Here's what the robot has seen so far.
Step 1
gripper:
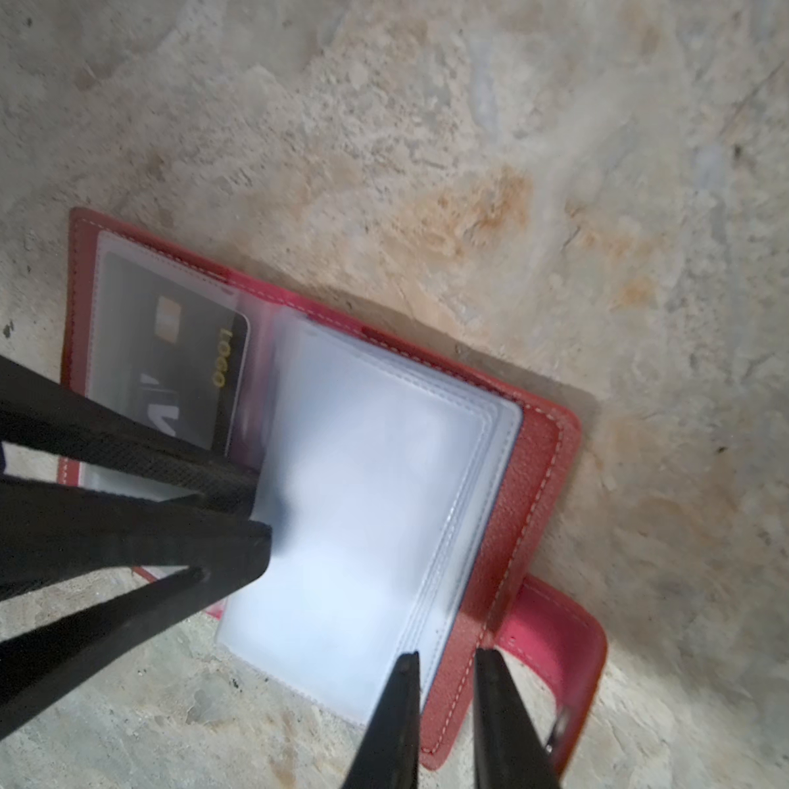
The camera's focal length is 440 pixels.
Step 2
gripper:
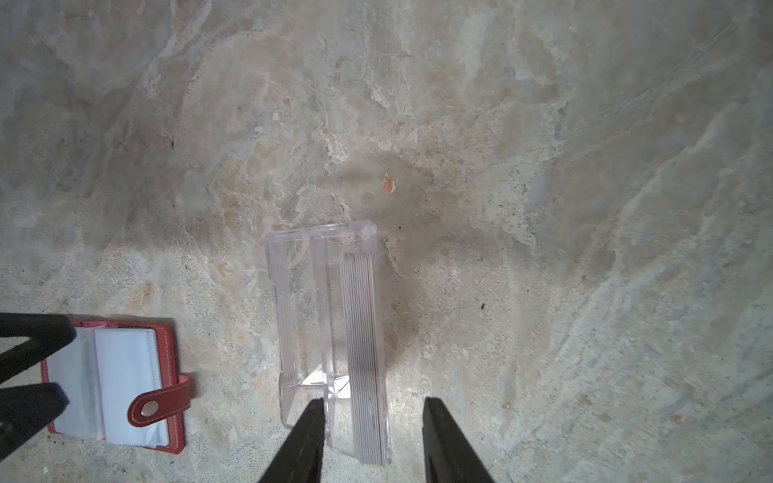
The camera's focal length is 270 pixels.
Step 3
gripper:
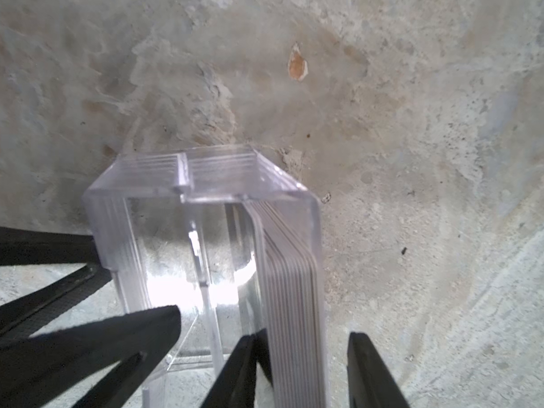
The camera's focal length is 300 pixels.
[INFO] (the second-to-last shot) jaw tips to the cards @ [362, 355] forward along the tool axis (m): 0.036
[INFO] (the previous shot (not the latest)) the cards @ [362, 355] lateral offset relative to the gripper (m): left 0.003
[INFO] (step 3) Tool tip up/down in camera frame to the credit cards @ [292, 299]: up
